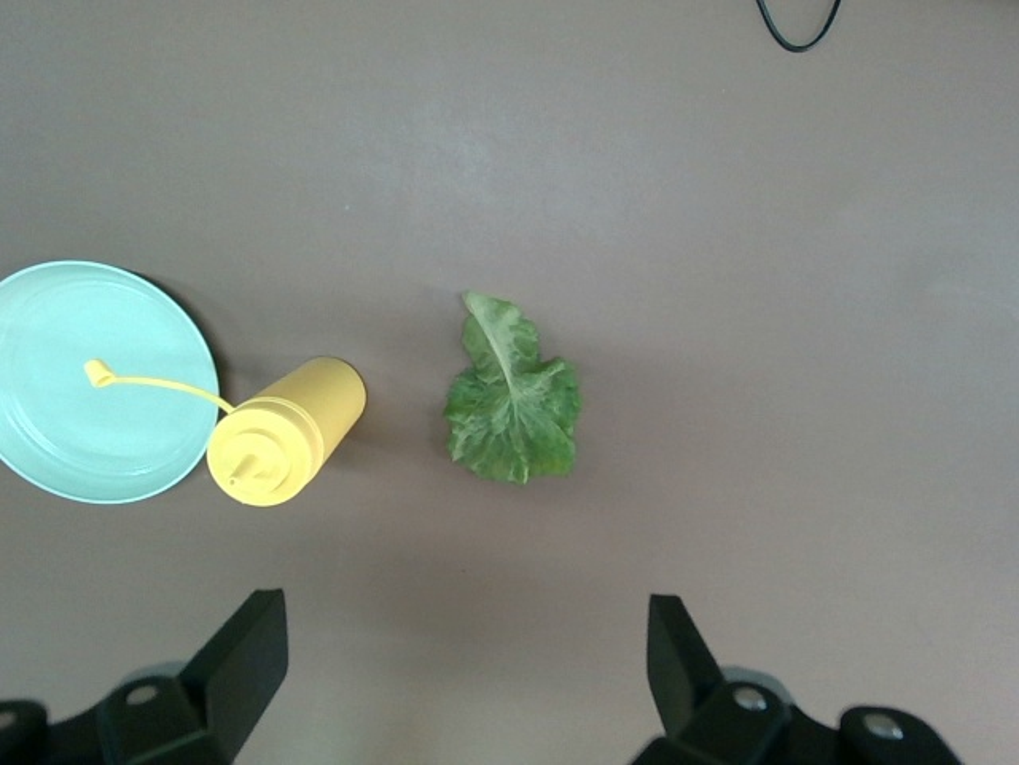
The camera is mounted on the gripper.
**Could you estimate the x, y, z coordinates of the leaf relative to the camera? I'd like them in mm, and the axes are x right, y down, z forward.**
(-1, 24, 515)

